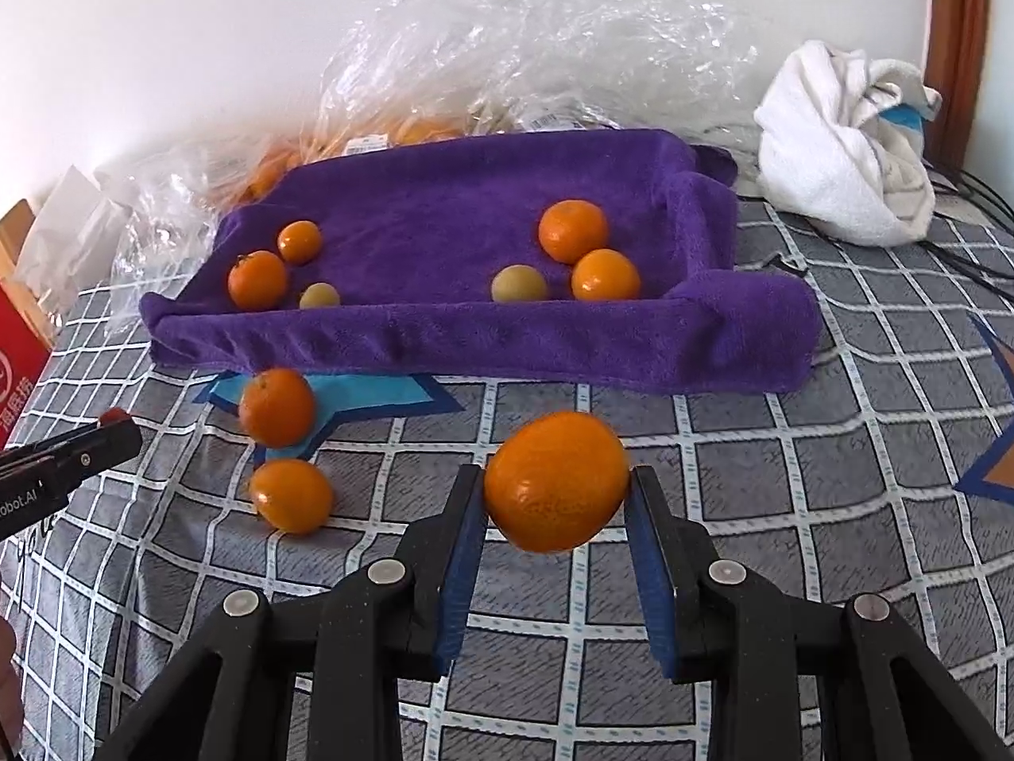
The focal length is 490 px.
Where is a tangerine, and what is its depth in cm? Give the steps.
Location: (557, 479)
Edge pixels: (501, 529), (613, 433)
Size in the image = sqrt((613 - 501)**2 + (529 - 433)**2) = 148 px
True size ~ 3.4 cm
Distance from the camera = focal length * true size / size in the image = 490 * 3.4 / 148 = 11.3 cm
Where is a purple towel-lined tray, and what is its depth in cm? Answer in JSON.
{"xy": [420, 224], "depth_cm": 33.3}
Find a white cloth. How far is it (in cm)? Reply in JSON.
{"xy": [840, 167], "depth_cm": 24.5}
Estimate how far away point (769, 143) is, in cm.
30.9
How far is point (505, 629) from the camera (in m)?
0.150
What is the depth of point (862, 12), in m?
0.360
